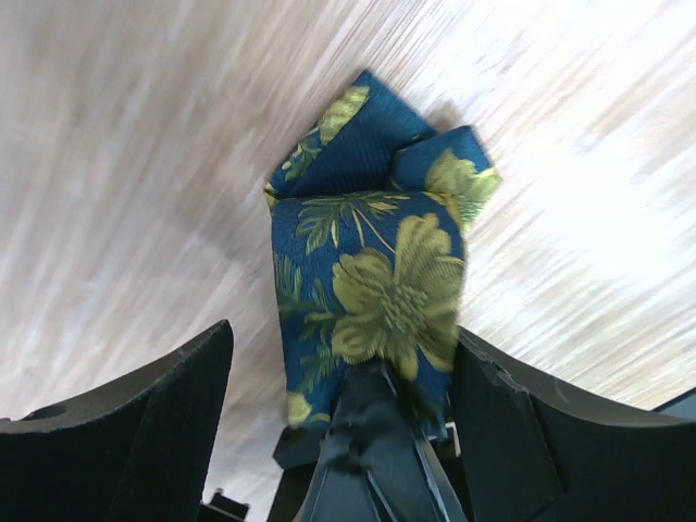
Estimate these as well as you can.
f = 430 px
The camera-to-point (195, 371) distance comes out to 9 centimetres.
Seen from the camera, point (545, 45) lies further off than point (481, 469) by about 3 centimetres.
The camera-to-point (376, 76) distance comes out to 12 centimetres.
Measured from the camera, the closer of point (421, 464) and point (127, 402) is point (127, 402).
